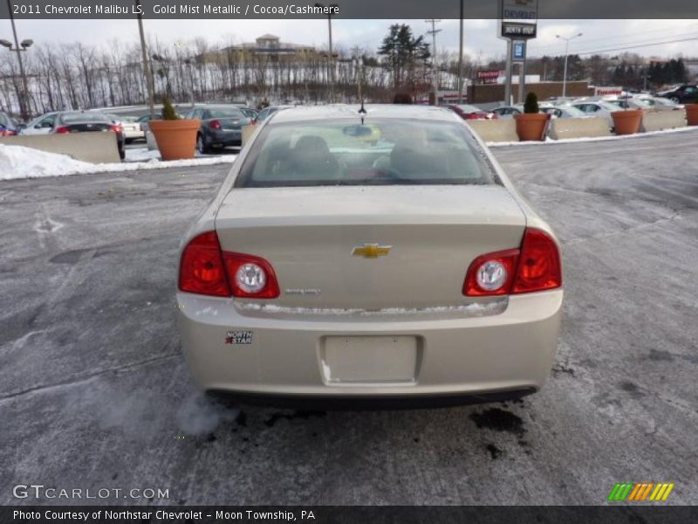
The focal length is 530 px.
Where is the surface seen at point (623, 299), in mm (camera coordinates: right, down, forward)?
(2253, 312, 4344)

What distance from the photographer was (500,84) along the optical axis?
77.6 meters

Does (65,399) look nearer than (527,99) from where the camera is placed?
Yes

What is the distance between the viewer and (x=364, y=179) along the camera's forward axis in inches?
107

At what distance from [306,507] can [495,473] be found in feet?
2.78

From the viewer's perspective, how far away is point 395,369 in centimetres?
218

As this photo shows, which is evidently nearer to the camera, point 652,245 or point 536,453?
point 536,453

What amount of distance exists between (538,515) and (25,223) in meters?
7.81

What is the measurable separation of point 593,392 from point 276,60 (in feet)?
260

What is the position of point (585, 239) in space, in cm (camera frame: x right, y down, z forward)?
(281, -26, 627)

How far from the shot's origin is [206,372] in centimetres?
226

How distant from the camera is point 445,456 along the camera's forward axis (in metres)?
2.49

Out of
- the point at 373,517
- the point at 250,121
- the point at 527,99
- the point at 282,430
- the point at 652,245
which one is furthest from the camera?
the point at 527,99

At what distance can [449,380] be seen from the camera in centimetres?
220

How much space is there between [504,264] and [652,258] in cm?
413

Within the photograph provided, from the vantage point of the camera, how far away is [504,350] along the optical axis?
7.20ft

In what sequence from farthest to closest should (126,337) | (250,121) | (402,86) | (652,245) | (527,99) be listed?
(402,86) > (527,99) > (250,121) > (652,245) > (126,337)

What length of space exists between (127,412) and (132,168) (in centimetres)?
1241

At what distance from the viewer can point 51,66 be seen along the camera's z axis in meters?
61.1

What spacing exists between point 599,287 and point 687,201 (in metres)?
5.05

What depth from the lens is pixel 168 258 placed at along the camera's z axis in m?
5.62

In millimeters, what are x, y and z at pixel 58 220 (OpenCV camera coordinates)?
(-4249, -605, 7727)

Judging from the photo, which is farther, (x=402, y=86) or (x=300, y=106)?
(x=402, y=86)
